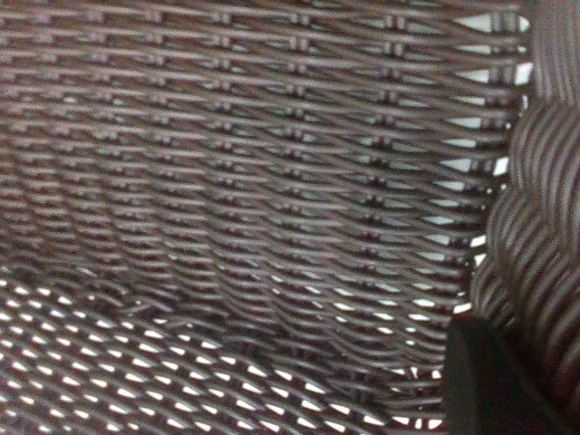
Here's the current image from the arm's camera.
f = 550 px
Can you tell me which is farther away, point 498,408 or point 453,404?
Point 453,404.
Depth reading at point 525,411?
88 mm.
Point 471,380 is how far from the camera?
99 mm.
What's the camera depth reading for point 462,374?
107 mm.
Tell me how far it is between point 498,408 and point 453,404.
27 mm.
